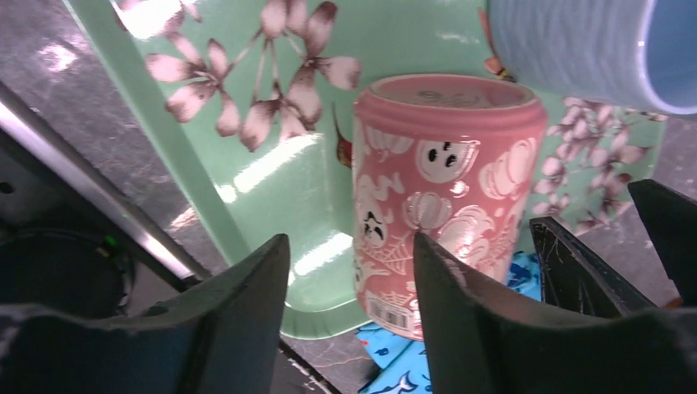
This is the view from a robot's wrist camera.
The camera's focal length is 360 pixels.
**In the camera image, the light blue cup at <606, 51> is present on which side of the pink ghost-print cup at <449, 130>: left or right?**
Right

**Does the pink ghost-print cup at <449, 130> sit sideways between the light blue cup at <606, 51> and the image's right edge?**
No

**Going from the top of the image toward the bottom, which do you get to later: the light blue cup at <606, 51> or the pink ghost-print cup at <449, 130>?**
The pink ghost-print cup

